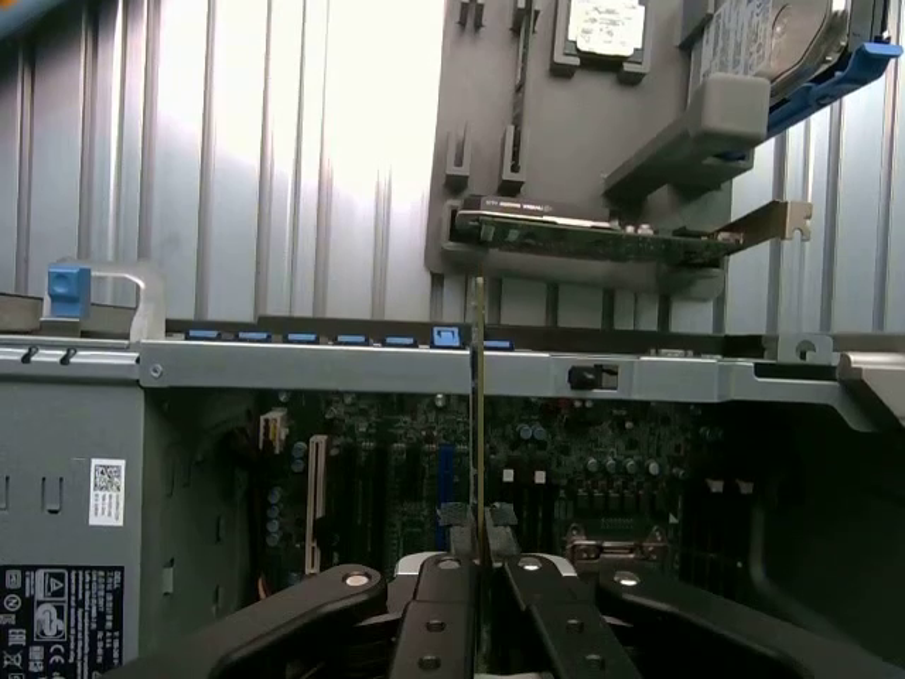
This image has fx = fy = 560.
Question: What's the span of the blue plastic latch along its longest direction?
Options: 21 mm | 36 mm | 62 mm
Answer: 21 mm

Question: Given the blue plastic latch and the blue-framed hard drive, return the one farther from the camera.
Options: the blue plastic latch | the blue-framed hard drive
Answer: the blue-framed hard drive

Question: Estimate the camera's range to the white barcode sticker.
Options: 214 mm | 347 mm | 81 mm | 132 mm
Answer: 214 mm

